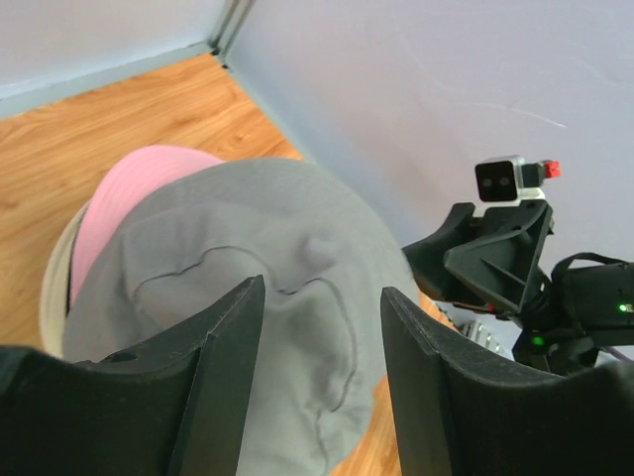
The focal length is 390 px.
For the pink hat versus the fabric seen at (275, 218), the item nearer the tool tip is the fabric.
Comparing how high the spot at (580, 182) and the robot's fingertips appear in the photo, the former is higher.
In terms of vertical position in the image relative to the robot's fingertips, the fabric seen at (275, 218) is further up.
